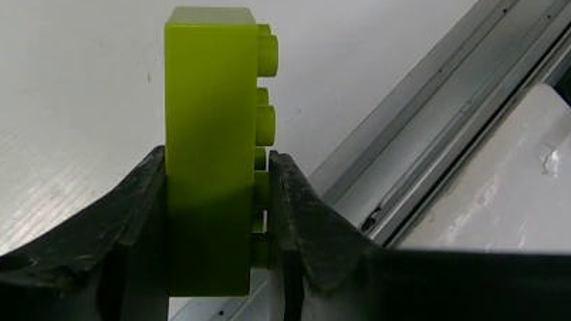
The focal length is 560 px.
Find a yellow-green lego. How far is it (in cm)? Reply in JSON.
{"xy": [220, 117], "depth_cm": 11.9}
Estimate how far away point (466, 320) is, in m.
0.03
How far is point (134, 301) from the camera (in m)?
0.09
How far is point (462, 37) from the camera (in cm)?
38.6
